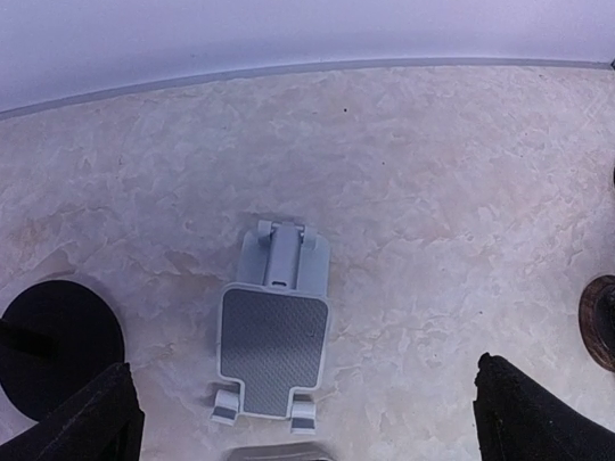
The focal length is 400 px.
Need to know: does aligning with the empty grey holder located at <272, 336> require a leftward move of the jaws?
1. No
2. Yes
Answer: 2.
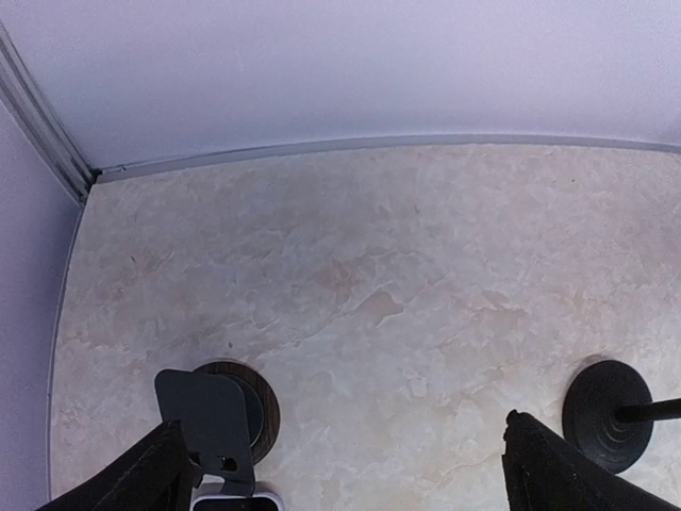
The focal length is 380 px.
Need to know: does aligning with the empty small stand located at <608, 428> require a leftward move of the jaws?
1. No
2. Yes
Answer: 1.
